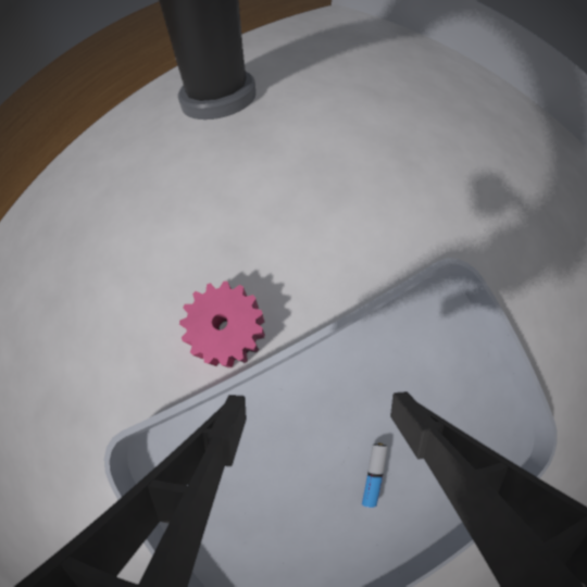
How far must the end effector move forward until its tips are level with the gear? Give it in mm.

About 77 mm.

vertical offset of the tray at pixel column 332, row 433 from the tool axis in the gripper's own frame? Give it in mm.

Down by 54 mm.

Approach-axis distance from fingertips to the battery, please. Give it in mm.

About 47 mm.

